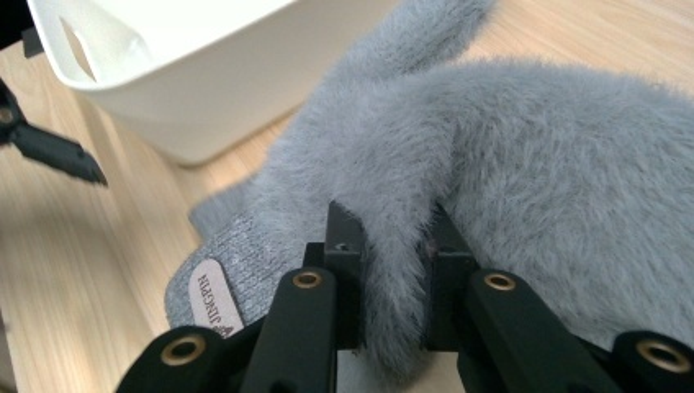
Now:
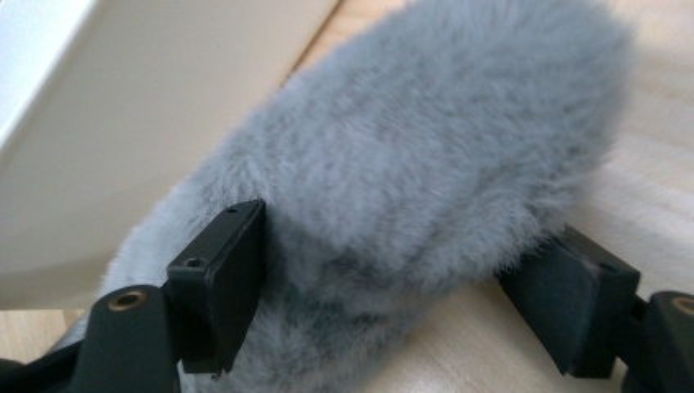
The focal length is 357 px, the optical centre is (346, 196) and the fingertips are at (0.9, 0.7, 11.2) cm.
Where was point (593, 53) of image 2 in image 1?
[568, 128]
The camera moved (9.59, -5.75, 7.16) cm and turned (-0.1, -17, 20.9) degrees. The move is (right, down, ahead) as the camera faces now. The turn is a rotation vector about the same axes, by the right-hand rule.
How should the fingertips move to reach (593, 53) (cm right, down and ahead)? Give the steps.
Same point in image 1: (568, 128)
Lens distortion: small
Without the rotation = (568, 128) rotated by (0.1, 17, -20.9) degrees = (696, -8)
Disparity in x = 696 - 593 = 103 px
Pixels from centre = 696 - 346 = 350 px
Depth = (focal length × move right - pixels from centre × move ahead) / disparity = (357 × 9.59 - 350 × 7.16) / 103 = (3423.63 - 2506) / 103 = 917.63 / 103 = 8.9 cm
Right of the camera = (x - centre x) × depth / focal length = (593 - 346) × 8.9 / 357 = 6.2 cm
Down from the camera = (y - centre y) × depth / focal length = (53 - 196) × 8.9 / 357 = -3.6 cm
From the fingertips = (right, down, depth) - fingertips = (6.2, -3.6, 8.9) - (0.9, 0.7, 11.2) = (5.3, -4.3, -2.3) cm
Between the fingers? no
